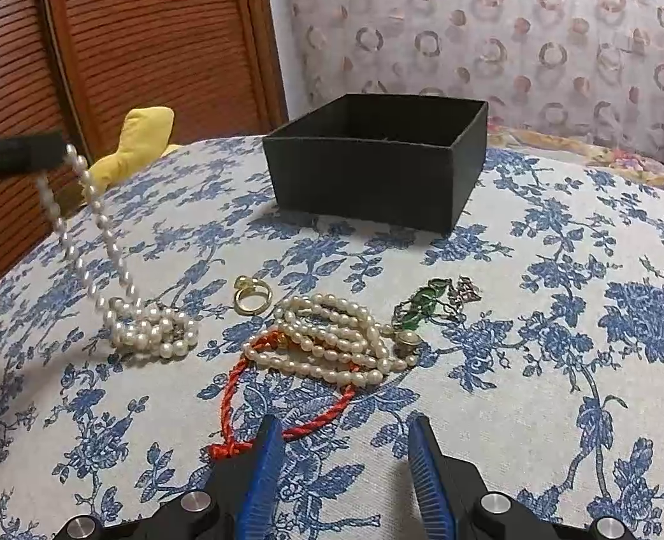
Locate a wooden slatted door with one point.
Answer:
(125, 29)

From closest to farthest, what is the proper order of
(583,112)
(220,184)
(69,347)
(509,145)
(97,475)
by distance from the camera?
(97,475)
(69,347)
(220,184)
(509,145)
(583,112)

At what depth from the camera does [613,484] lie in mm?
97

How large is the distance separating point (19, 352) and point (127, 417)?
13.7 centimetres

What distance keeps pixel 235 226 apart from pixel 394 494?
8.47 inches

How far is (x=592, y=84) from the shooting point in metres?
1.503

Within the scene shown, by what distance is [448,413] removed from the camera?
0.447 ft

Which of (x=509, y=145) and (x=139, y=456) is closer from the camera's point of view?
(x=139, y=456)

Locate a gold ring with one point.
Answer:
[252,298]

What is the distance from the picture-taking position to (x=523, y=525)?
0.198ft

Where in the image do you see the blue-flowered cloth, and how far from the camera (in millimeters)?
(635, 411), 118 millimeters

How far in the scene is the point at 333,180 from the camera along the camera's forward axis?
0.248 meters

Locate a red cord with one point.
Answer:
(284,411)

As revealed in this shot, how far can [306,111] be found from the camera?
2.375m

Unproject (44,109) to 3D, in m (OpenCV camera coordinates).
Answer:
(-0.671, -0.411, 0.687)

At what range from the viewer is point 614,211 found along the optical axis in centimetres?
24.0

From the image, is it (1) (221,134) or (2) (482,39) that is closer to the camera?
(1) (221,134)

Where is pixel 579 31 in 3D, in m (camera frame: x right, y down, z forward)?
(1.171, -1.238, 1.381)

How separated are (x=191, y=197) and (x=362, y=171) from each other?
0.595 feet

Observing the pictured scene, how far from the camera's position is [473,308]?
7.06 inches

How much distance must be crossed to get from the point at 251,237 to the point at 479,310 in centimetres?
15.5

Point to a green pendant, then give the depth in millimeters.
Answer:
[424, 296], 189 millimeters
